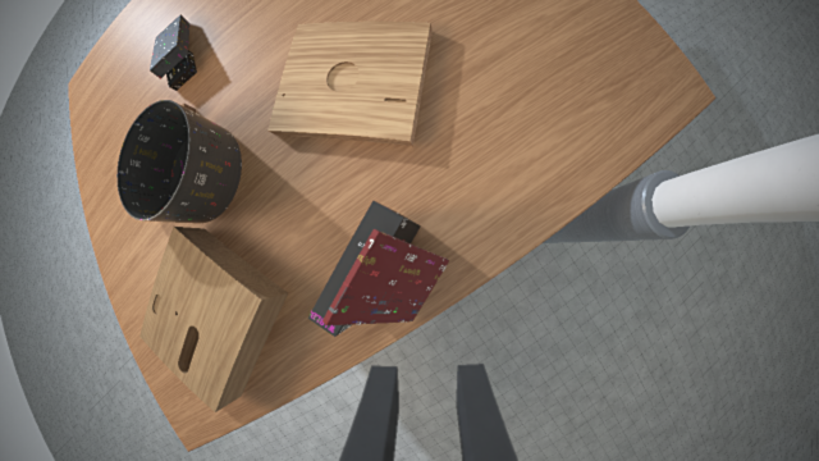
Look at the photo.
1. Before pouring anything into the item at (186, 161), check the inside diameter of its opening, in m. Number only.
0.161
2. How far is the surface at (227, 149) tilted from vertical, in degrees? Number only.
2
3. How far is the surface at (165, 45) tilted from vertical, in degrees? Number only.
77
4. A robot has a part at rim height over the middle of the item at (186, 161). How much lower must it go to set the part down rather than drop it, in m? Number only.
0.115
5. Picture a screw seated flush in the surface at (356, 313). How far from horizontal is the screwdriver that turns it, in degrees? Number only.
20
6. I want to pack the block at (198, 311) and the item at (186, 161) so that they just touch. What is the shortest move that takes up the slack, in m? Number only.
0.006
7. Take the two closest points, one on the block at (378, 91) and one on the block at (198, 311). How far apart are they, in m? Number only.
0.179
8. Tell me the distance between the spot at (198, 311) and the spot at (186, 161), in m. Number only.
0.195
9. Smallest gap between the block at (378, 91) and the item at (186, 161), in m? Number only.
0.064
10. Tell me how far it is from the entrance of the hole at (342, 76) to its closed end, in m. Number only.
0.005
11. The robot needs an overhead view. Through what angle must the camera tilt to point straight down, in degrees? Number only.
9
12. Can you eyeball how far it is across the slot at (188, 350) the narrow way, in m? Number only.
0.023
